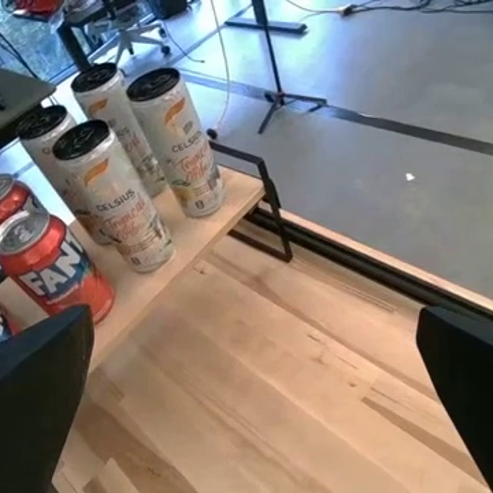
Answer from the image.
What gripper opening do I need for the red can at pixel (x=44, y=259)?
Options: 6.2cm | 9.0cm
6.2cm
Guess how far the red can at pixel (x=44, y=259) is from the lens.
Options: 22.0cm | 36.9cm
36.9cm
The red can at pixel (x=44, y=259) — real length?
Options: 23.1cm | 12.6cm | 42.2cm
12.6cm
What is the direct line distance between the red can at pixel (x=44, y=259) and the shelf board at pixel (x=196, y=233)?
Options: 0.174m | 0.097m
0.174m
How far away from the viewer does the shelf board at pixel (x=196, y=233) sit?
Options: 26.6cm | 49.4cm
49.4cm
